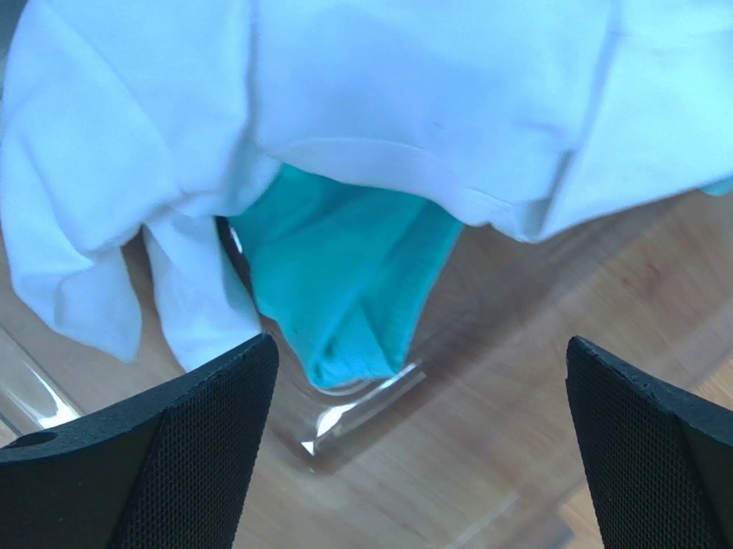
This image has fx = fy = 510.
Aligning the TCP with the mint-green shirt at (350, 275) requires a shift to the left.
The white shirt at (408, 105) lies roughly 4 in from the fingertips.
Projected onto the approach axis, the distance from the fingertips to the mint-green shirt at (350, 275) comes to 2 in.
